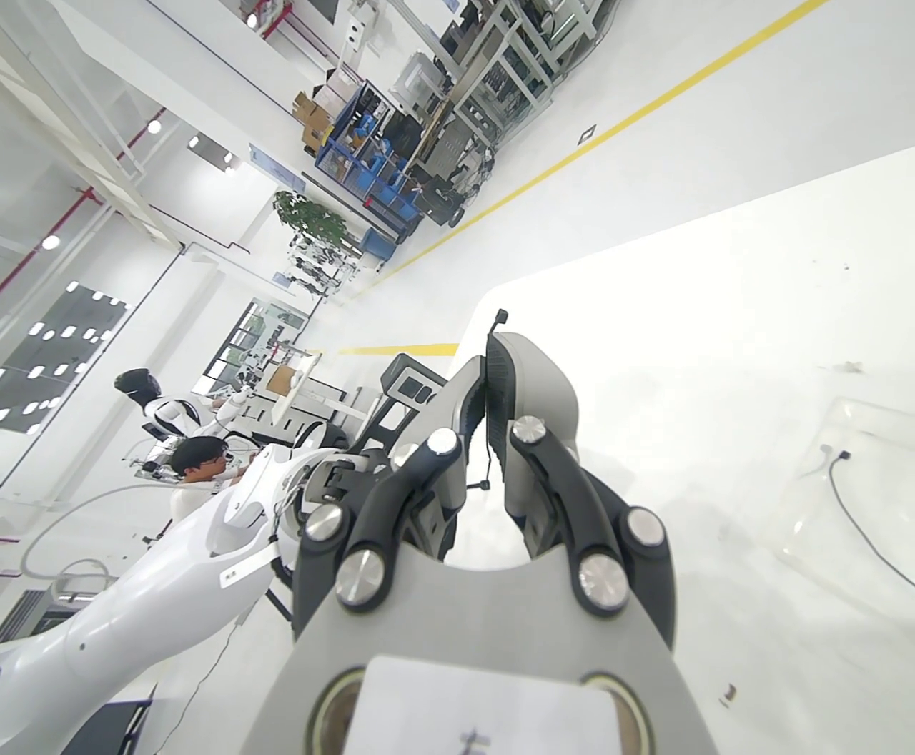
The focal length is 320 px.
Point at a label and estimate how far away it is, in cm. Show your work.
Position in the image: (414, 706)
Opposite edges: (357, 705), (614, 705)
Span in pixels = 614 − 357 = 257 px
True span ≈ 3.4 cm
Depth = focal length × true span ÷ span in pixels = 320 × 3.4 ÷ 257 = 4.2 cm
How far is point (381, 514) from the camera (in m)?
0.068
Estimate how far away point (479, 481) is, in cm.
40.2
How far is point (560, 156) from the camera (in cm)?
238.7
